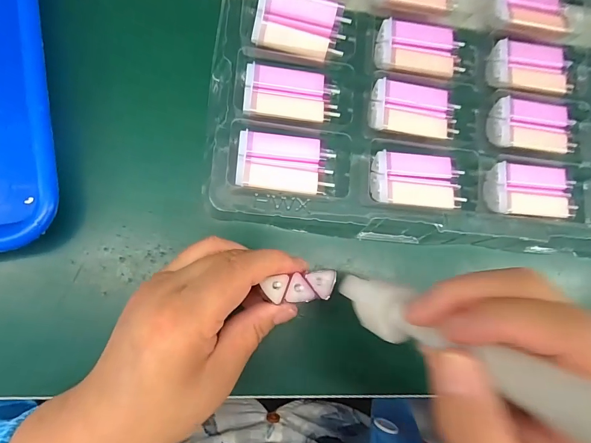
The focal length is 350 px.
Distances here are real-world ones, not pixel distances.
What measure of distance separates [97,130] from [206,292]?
0.146 metres

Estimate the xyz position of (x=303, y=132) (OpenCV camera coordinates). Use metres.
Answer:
(0.005, -0.064, 0.249)

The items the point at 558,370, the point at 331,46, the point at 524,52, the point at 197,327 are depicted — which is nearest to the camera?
the point at 558,370

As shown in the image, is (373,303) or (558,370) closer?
(558,370)

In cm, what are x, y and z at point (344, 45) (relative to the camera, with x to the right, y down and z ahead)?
(3.6, -13.4, 26.9)

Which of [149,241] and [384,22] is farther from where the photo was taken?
[384,22]

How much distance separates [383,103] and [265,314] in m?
0.176

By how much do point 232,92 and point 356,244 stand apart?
0.454 ft

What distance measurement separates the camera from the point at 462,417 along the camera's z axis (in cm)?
13.2

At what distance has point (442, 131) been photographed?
0.900 feet

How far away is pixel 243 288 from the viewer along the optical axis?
0.568 ft

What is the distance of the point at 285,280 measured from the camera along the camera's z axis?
0.186 m

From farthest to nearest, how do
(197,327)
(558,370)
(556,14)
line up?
(556,14), (197,327), (558,370)

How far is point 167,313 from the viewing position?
6.07 inches

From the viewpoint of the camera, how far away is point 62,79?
0.217 metres

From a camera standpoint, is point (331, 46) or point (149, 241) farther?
point (331, 46)

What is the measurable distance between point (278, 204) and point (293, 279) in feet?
0.191

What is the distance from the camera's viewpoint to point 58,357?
0.217 m

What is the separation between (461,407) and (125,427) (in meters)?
0.142

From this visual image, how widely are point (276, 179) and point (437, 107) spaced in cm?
14.0

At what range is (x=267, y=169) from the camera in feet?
0.788

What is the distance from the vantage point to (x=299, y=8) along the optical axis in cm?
25.6

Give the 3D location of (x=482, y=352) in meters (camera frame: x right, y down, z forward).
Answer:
(0.068, 0.048, 0.134)
